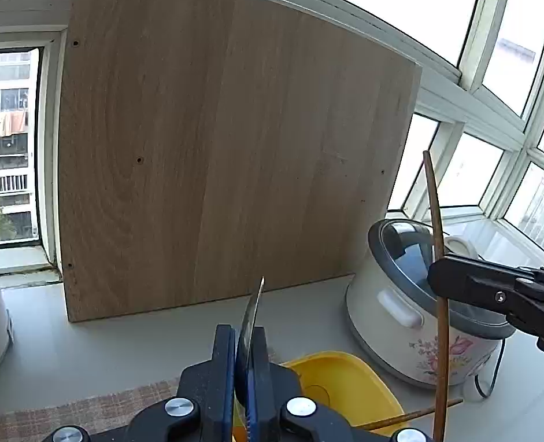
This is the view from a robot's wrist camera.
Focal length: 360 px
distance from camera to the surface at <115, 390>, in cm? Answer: 32.6
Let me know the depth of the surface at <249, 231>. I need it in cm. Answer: 48.6
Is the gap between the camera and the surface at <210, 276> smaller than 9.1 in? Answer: No
